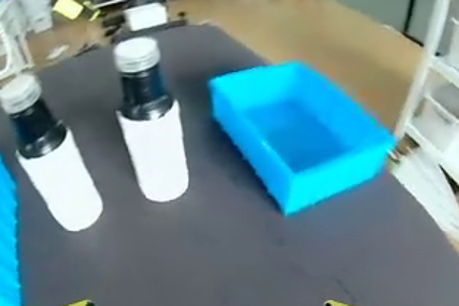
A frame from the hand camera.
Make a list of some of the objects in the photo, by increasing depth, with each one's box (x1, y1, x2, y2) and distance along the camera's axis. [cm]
- white and black bottle: [113, 37, 188, 202], 29.2 cm
- blue plastic bin: [209, 63, 394, 215], 45.8 cm

